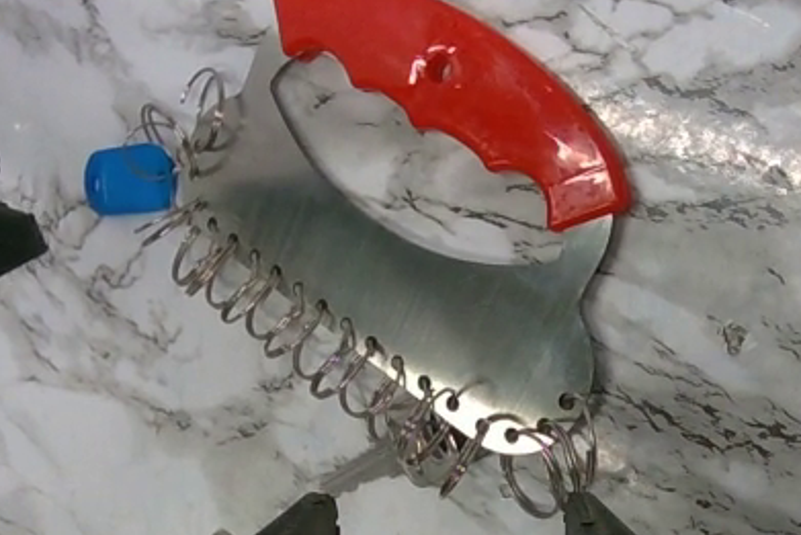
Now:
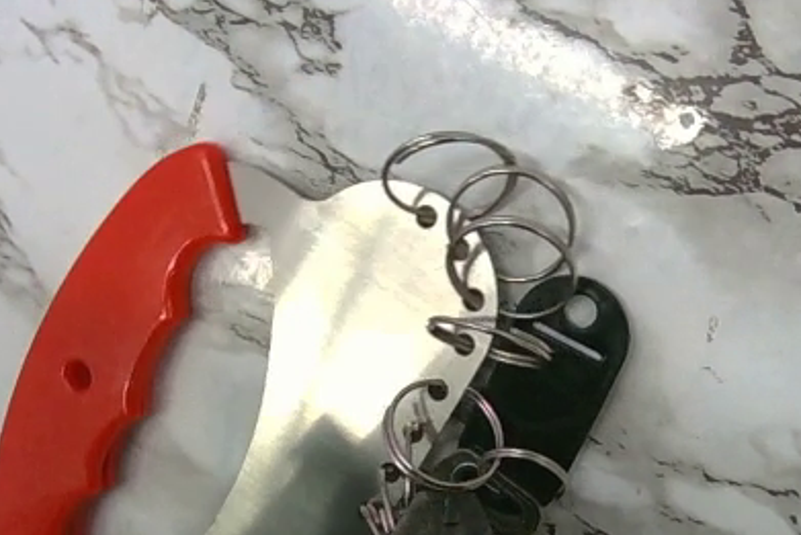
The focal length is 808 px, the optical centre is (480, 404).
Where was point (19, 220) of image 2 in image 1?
[102, 7]
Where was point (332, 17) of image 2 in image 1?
out of view
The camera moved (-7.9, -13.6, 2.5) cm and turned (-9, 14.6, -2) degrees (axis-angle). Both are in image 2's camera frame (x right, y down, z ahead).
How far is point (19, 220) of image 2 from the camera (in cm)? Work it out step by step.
Same point in image 1: (102, 7)
Lens distortion: small
Without the rotation = (102, 7) rotated by (9, -14.6, 2) degrees = (-234, -285)
Parallax in y = -285 - 220 = -505 px
Pixels from centre = -285 - 404 = -689 px
Depth = (focal length * move down - pixels from centre * move ahead) / parallax = (808 * (-13.6) - (-689) * 2.5) / (-505) = (-10988.8 - (-1722.5)) / (-505) = -9266.3 / (-505) = 18.3 cm
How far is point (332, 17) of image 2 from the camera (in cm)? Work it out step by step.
Same point in image 1: out of view, so can't triangulate
Depth by eye ~ 14.7 cm
